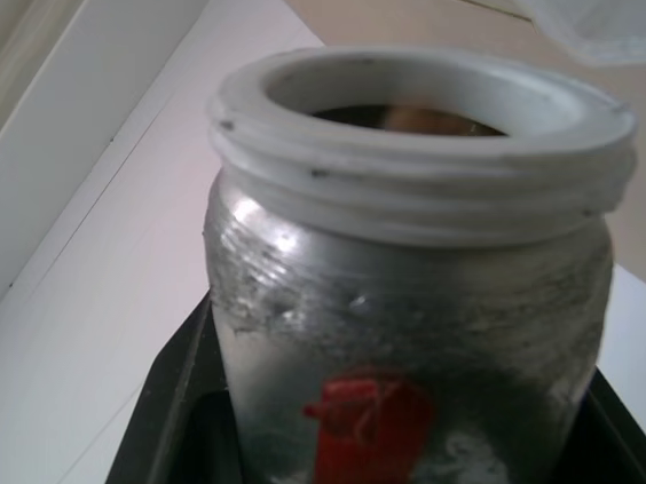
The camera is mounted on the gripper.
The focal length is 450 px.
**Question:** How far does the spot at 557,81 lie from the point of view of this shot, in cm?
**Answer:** 6.3 cm.

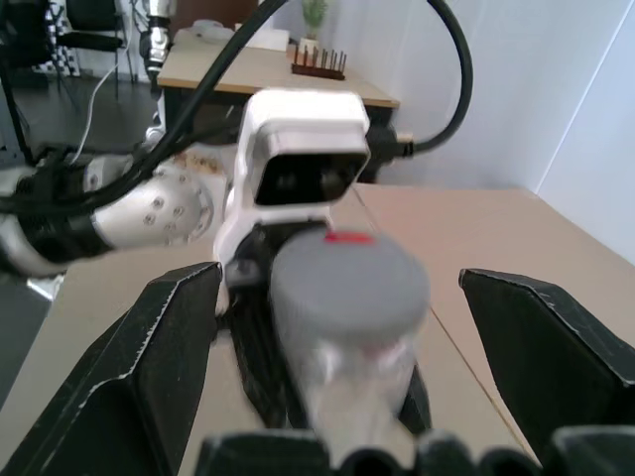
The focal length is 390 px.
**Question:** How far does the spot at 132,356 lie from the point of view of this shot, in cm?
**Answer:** 6.0 cm.

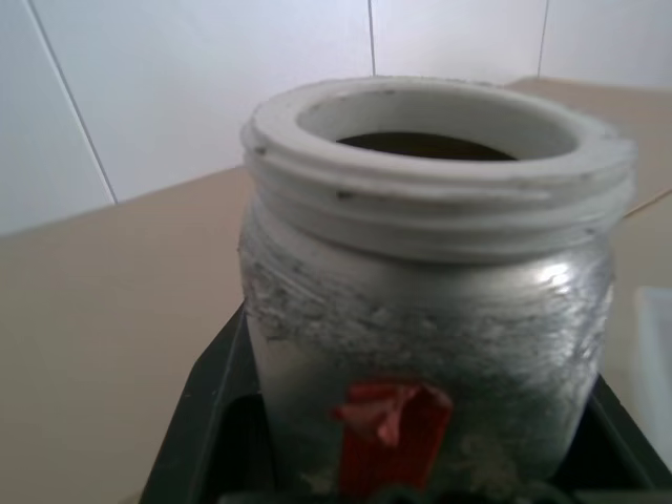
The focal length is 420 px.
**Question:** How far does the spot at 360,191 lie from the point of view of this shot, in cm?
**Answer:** 5.1 cm.

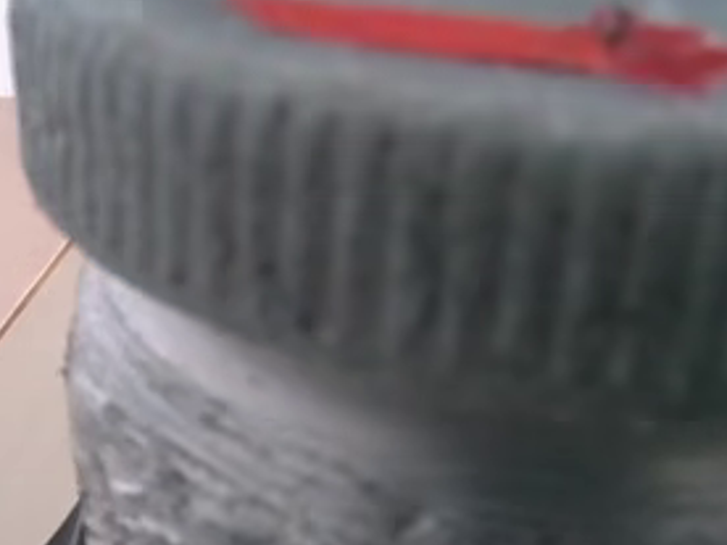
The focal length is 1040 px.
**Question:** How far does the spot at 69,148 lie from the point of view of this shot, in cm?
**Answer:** 5.6 cm.

